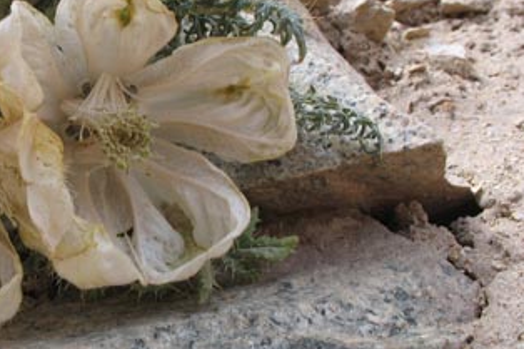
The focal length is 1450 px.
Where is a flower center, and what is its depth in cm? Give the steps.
Pixel: (110, 122)
Endpoints: (84, 99), (146, 157)
Size in pixels = √((146 - 84)² + (157 - 99)²) = 85 px
Actual size ≈ 2.0 cm
Depth = focal length × actual size / size in pixels = 1450 × 2.0 / 85 = 34.1 cm
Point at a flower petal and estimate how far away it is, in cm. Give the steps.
Pixel: (222, 97)
Endpoints: (127, 80), (292, 111)
Size in pixels = √((292 - 127)² + (111 - 80)²) = 168 px
Actual size ≈ 4.0 cm
Depth = focal length × actual size / size in pixels = 1450 × 4.0 / 168 = 34.5 cm
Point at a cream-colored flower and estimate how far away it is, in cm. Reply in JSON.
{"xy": [142, 126], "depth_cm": 33.9}
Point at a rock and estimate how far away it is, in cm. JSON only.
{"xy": [344, 156], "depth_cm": 37.1}
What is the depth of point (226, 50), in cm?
34.3
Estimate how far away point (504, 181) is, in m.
0.40
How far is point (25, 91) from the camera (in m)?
0.31
